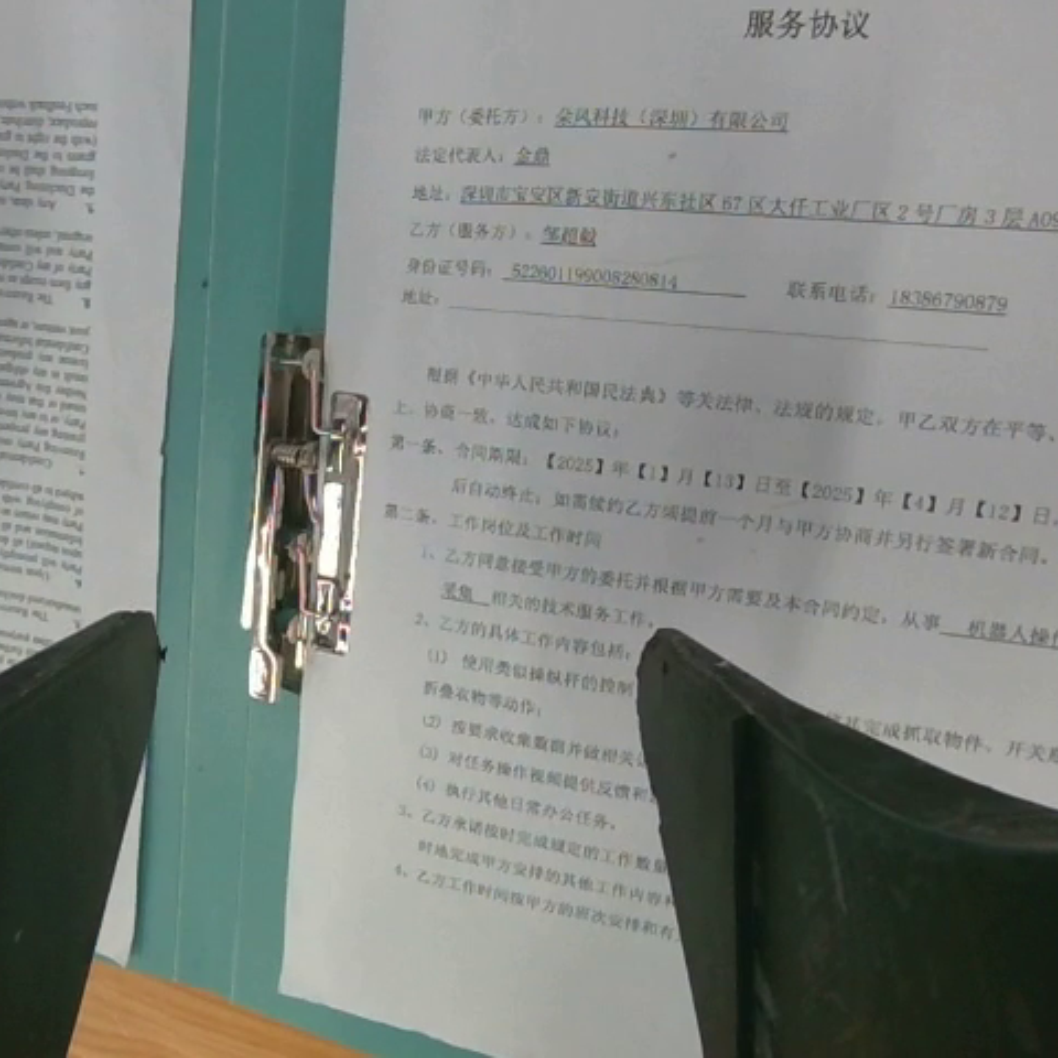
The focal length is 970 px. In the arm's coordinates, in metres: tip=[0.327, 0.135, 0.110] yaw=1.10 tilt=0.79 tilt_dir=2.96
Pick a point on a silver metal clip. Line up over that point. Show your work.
Silver metal clip: pixel (311, 435)
Spot straight below the gripper: (539, 541)
Error right in the picture ≈ -0.060 m
Error up in the picture ≈ 0.027 m
Picture right, in the arm's axes = (cos(yaw), sin(yaw)) = (cos(1.10), sin(1.10)) = (0.454, 0.891)
Picture up, in the arm's axes = (-sin(yaw), cos(yaw)) = (-0.891, 0.454)
Move = error right × picture right + error up × picture up = -0.060 × (0.454, 0.891) + 0.027 × (-0.891, 0.454) = (-0.051, -0.041) m
Goal = tip + move = (0.327, 0.135) + (-0.051, -0.041) = (0.276, 0.094) m
Length of the move = √((-0.051)² + (-0.041)²) = 0.065 m
Lined up already (within 0.02 m)? 0.065 ≥ 0.02, so no
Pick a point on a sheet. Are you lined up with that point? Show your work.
Sheet: pixel (832, 292)
Spot straight below the gripper: (539, 541)
Error right in the picture ≈ 0.066 m
Error up in the picture ≈ 0.058 m
Picture right, in the arm's axes = (cos(yaw), sin(yaw)) = (cos(1.10), sin(1.10)) = (0.454, 0.891)
Picture up, in the arm's axes = (-sin(yaw), cos(yaw)) = (-0.891, 0.454)
Move = error right × picture right + error up × picture up = 0.066 × (0.454, 0.891) + 0.058 × (-0.891, 0.454) = (-0.022, 0.085) m
Goal = tip + move = (0.327, 0.135) + (-0.022, 0.085) = (0.305, 0.220) m
Length of the move = √((-0.022)² + 0.085²) = 0.088 m
Lined up (within 0.02 m)? 0.088 ≥ 0.02, so no
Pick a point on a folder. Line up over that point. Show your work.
Folder: pixel (265, 516)
Spot straight below the gripper: (539, 541)
Error right in the picture ≈ -0.074 m
Error up in the picture ≈ 0.005 m
Picture right, in the arm's axes = (cos(yaw), sin(yaw)) = (cos(1.10), sin(1.10)) = (0.454, 0.891)
Picture up, in the arm's axes = (-sin(yaw), cos(yaw)) = (-0.891, 0.454)
Move = error right × picture right + error up × picture up = -0.074 × (0.454, 0.891) + 0.005 × (-0.891, 0.454) = (-0.038, -0.064) m
Goal = tip + move = (0.327, 0.135) + (-0.038, -0.064) = (0.289, 0.071) m
Length of the move = √((-0.038)² + (-0.064)²) = 0.074 m
Lined up already (within 0.02 m)? 0.074 ≥ 0.02, so no
